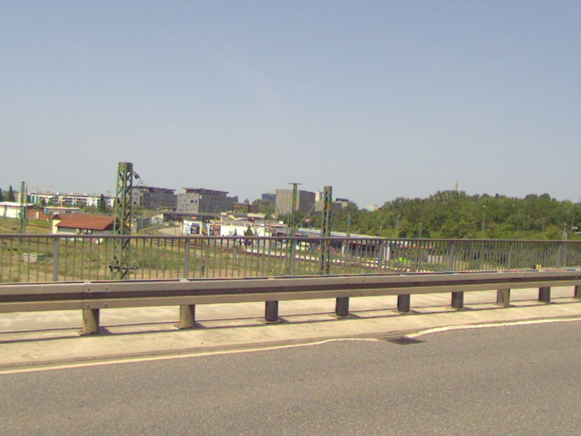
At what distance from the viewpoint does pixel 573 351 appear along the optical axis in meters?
8.07

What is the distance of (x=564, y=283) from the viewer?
1501 cm

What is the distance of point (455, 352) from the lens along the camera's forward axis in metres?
7.58

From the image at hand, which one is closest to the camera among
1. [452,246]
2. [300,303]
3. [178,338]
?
[178,338]

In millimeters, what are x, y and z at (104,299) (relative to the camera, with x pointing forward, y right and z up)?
(7410, -2264, -949)

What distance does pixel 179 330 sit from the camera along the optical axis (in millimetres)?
7856

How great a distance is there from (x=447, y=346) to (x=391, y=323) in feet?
4.96

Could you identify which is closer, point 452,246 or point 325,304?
point 325,304

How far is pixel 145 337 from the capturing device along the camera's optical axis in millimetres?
7487

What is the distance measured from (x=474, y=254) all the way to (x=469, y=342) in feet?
26.7

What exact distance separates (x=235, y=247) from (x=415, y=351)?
16.4 feet

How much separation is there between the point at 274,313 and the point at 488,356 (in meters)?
3.05

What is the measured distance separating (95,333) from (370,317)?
420cm

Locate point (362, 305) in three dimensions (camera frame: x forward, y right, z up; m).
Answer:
(10.33, 1.15, -1.36)

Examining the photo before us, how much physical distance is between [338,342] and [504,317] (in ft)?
12.8

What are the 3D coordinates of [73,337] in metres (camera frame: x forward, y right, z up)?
(7.22, -2.58, -1.36)

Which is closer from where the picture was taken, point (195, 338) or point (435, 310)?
point (195, 338)

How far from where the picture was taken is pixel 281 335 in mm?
8308

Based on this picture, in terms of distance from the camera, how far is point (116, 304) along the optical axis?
9050 mm

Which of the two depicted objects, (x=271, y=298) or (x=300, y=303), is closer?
(x=271, y=298)

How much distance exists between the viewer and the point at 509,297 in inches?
485

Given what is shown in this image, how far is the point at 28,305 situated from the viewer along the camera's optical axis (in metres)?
6.98

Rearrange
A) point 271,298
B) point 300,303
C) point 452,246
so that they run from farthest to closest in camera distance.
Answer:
point 452,246, point 300,303, point 271,298
